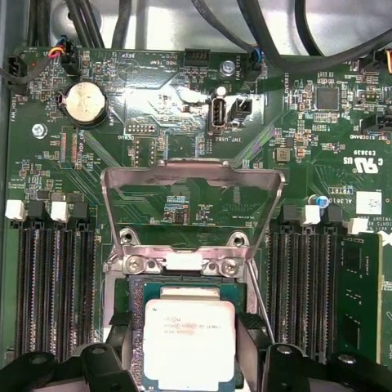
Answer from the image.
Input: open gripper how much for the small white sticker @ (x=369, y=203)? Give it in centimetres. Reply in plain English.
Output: Somewhere near 1.4 centimetres.
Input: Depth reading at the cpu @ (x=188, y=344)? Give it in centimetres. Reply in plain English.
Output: Its depth is about 14.7 centimetres.
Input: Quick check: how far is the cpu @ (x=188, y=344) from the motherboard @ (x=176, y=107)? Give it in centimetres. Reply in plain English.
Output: Close to 11.5 centimetres.
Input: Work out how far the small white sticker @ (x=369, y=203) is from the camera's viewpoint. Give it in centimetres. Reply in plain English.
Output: 16.5 centimetres.
